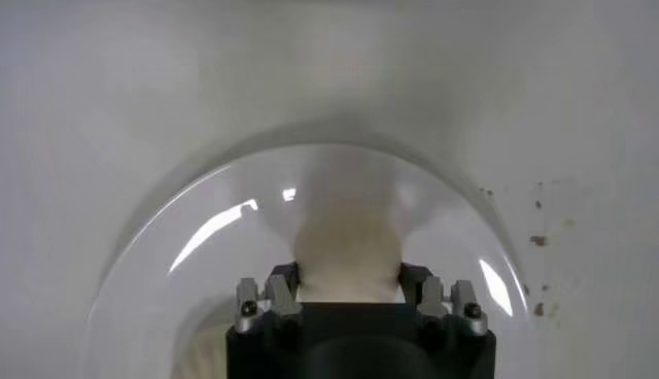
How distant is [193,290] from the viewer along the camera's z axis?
9.41 inches

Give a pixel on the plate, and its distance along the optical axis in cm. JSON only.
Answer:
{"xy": [196, 247], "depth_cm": 23.5}

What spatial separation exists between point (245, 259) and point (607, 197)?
303 mm

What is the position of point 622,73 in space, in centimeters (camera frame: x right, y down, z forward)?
(25.0, -10.1, 28.9)

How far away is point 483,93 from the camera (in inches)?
10.84

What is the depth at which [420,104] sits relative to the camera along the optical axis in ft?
0.884

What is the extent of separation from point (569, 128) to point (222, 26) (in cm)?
29.5

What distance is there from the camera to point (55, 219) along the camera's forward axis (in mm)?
239

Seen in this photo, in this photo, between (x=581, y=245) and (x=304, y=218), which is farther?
(x=581, y=245)

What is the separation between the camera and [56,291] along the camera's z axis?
0.238 metres

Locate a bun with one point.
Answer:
(348, 249)

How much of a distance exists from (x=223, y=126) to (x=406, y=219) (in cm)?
15.4

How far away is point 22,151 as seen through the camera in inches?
9.41

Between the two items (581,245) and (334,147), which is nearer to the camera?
(334,147)

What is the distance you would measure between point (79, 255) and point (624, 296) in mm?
434

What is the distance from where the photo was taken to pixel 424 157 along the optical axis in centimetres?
26.9

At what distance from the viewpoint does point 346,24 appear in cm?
26.5

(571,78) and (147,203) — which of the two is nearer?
(147,203)

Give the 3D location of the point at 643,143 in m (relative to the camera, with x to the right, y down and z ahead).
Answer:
(0.268, -0.041, 0.289)
